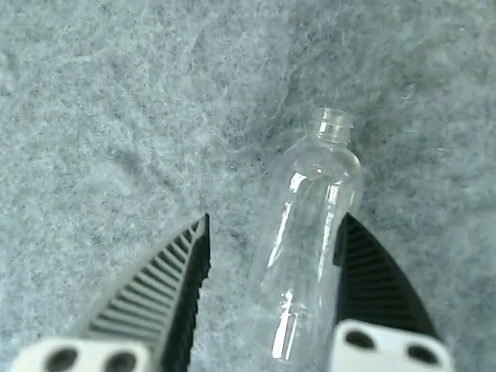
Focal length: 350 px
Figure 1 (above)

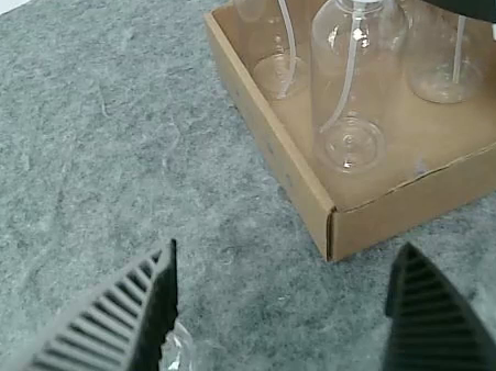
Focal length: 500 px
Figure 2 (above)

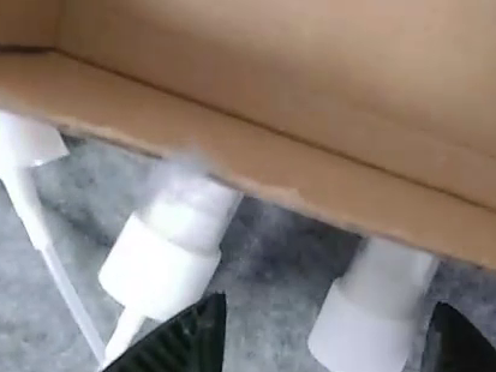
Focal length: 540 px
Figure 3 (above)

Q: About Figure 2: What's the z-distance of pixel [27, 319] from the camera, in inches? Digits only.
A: 10.4
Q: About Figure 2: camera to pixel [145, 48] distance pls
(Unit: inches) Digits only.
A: 14.2
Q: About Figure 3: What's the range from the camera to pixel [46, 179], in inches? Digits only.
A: 5.2
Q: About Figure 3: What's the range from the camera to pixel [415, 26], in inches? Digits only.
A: 4.8
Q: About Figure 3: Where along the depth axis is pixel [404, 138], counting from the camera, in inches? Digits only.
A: 5.0
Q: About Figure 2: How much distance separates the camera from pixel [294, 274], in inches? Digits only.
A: 10.1
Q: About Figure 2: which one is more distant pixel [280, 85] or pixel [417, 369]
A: pixel [280, 85]
